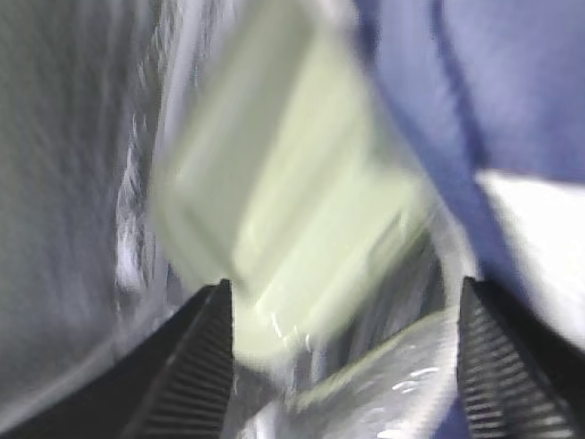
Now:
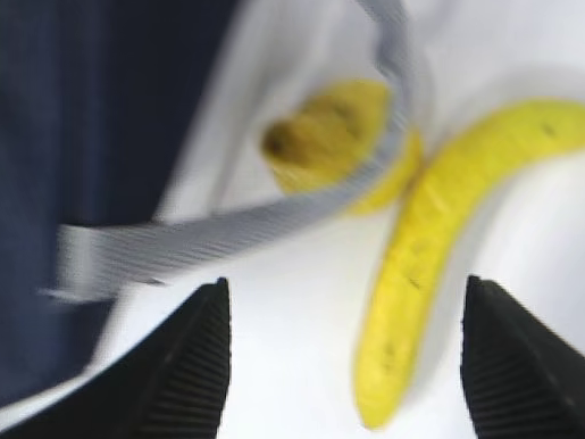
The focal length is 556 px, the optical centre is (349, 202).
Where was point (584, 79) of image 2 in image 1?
out of view
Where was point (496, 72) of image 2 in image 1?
out of view
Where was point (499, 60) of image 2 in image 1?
out of view
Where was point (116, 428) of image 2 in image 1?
on the gripper
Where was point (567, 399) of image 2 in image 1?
on the gripper
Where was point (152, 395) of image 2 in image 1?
on the gripper
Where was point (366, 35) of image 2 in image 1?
out of view
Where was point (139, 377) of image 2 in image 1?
on the gripper
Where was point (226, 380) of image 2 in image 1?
on the gripper
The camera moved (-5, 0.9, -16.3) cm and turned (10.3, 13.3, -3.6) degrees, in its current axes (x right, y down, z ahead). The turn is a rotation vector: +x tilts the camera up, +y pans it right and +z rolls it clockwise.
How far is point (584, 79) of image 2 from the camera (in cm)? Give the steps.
Match in image 1: out of view, so can't triangulate
Depth ~ 33.6 cm
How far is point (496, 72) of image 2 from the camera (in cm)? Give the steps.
Match in image 1: out of view, so can't triangulate
Depth ~ 36.0 cm
